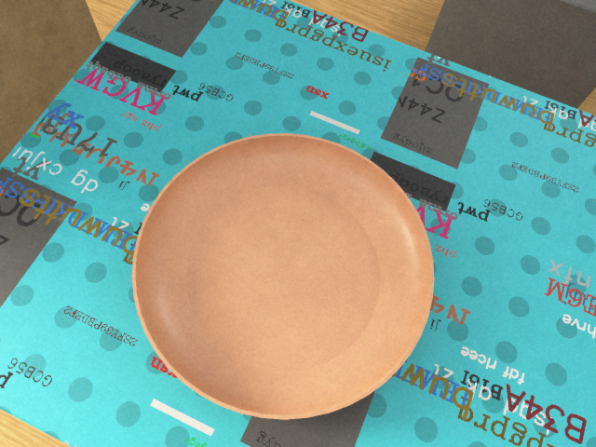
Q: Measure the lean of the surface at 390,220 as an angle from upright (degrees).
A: 58°.
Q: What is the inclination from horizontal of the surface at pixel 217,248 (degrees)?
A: 0°.
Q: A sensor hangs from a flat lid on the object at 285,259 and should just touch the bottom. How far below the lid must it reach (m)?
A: 0.035 meters.
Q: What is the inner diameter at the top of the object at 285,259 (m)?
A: 0.261 meters.
